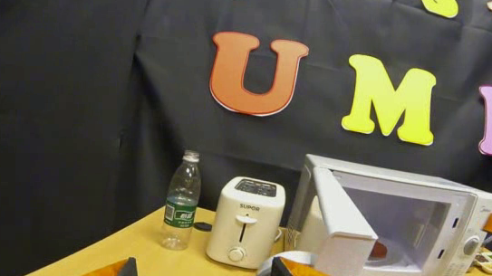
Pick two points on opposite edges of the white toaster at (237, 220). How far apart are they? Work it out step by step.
Real size ~ 11.4 cm
Edge pixels: (215, 215), (279, 230)
Apparent size = sqrt((279 - 215)**2 + (230 - 215)**2) = 66 px
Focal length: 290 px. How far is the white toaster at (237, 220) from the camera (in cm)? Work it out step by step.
Distance = focal length * real size / apparent size = 290 * 11.4 / 66 = 50.1 cm
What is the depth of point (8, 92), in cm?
57.9
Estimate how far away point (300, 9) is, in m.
0.90
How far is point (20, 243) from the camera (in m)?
0.64
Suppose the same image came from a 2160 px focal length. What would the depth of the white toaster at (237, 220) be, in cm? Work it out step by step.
Distance = focal length * real size / apparent size = 2160 * 11.4 / 66 = 373.1 cm
